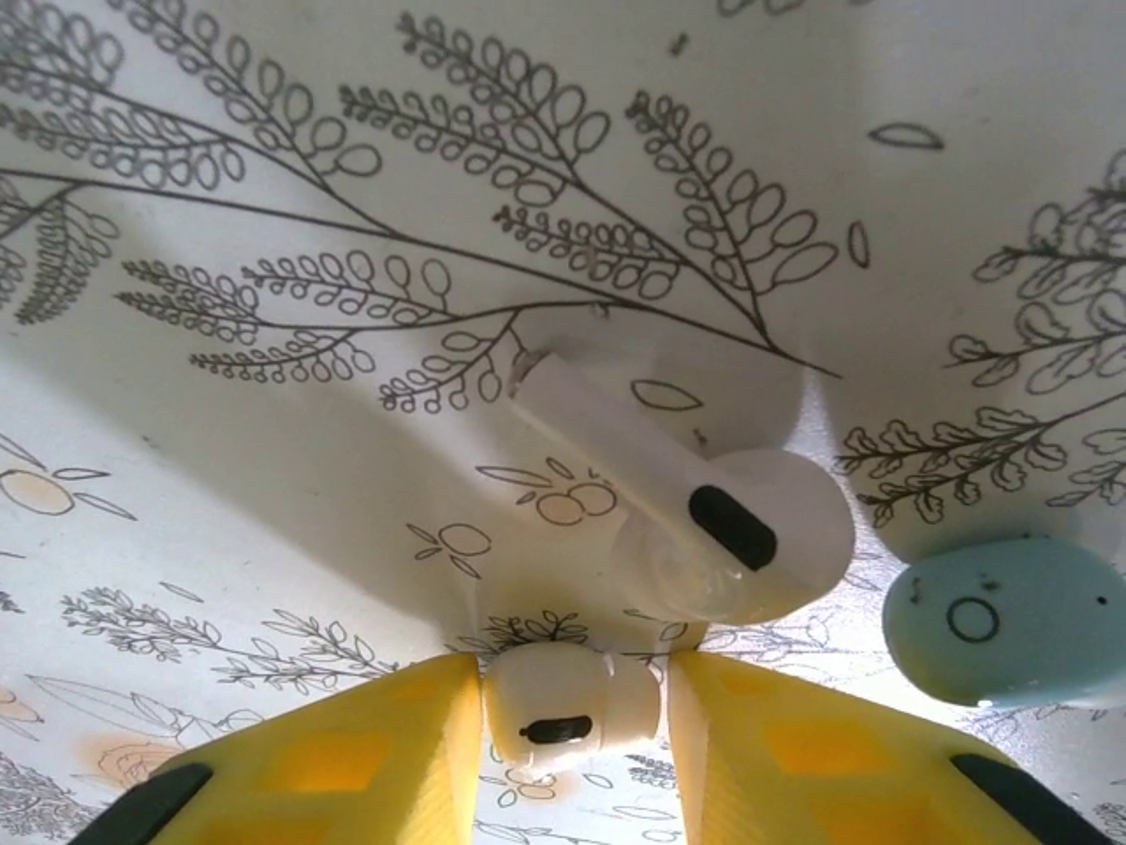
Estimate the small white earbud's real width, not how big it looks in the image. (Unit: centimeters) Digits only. 1.5
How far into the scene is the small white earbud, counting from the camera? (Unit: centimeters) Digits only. 8.4
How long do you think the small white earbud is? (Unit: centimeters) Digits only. 2.3
